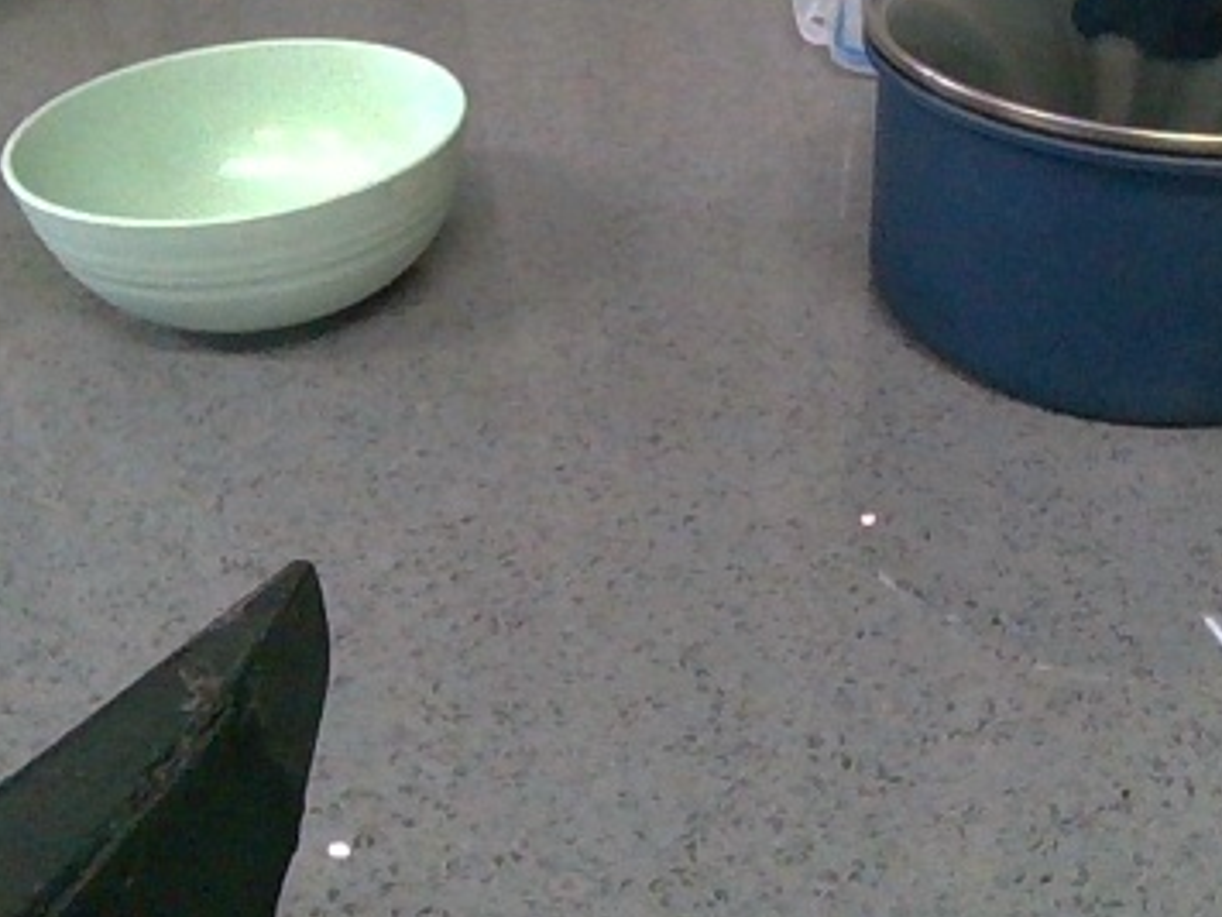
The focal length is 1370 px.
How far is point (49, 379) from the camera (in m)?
0.397
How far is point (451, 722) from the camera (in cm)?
28.8
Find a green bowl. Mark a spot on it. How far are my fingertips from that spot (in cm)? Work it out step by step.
Where the fingertips would meet: at (857, 602), depth ≈ 10.0 cm
Green bowl: at (173, 183), depth ≈ 45.7 cm
Ahead = object depth − fingertip depth = 45.7 − 10.0 = 35.7 cm
Right of the fingertips ≈ -20.2 cm
Down from the fingertips ≈ -6.0 cm
Total distance = √(ahead² + right² + down²) = √(35.7² + (-20.2)² + (-6.0)²) = 41.5 cm
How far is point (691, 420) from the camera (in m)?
0.381
